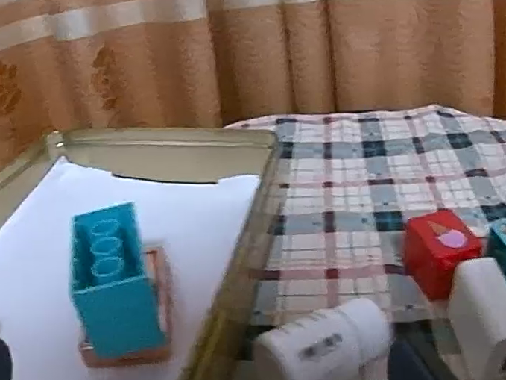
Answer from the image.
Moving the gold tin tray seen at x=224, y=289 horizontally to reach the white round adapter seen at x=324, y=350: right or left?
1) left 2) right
2
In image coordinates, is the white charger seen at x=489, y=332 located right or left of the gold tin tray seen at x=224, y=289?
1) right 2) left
1
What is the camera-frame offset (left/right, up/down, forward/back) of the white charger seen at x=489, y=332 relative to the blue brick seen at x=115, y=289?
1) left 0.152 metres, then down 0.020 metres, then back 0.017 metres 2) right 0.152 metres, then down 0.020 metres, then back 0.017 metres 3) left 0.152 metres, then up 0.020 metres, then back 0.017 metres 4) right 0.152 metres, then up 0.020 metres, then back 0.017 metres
2
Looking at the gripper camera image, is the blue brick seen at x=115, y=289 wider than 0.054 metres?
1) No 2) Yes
1
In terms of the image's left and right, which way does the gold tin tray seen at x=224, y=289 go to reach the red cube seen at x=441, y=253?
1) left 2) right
2
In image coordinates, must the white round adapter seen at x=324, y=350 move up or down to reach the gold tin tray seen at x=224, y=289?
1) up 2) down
1
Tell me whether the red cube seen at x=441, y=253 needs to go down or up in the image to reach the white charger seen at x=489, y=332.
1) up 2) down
2
